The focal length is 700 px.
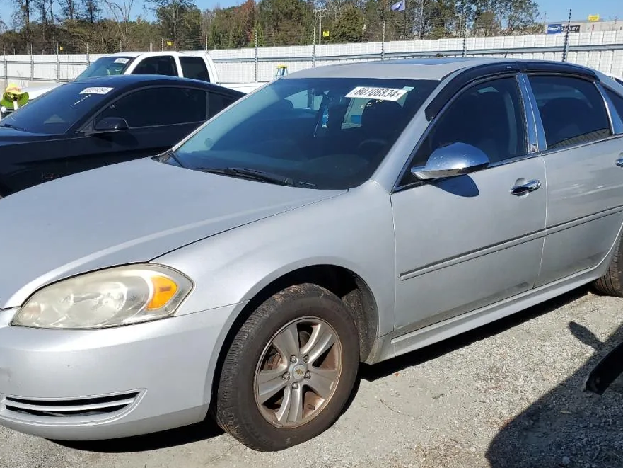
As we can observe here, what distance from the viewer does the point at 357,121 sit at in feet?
12.3

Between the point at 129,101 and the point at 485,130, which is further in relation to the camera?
the point at 129,101

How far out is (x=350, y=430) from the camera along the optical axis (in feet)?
10.8

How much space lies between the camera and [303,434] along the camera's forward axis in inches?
121

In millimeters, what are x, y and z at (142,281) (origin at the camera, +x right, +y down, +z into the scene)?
(-647, 181, 2628)

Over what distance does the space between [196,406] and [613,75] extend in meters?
16.7

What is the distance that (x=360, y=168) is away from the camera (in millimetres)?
3412

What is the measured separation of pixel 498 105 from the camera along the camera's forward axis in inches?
159

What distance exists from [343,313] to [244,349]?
0.54 m

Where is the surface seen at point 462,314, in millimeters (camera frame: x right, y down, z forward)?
(800, 429, 3710)

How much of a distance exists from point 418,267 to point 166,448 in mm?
1455

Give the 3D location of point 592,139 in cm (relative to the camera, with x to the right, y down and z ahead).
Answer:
(174, -58, 446)

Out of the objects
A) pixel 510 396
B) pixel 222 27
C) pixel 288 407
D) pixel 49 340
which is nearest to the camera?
pixel 49 340

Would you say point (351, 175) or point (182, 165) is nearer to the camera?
point (351, 175)

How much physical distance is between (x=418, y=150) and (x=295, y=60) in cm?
1995

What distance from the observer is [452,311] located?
12.0 ft

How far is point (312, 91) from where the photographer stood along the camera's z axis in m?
4.18

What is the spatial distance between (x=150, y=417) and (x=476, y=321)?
1907 millimetres

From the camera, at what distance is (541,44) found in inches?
748

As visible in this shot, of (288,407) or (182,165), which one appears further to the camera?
(182,165)

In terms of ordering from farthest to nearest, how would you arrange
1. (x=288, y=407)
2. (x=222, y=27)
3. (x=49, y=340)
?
(x=222, y=27)
(x=288, y=407)
(x=49, y=340)

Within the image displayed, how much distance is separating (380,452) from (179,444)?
914 mm

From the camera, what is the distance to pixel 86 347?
251 cm
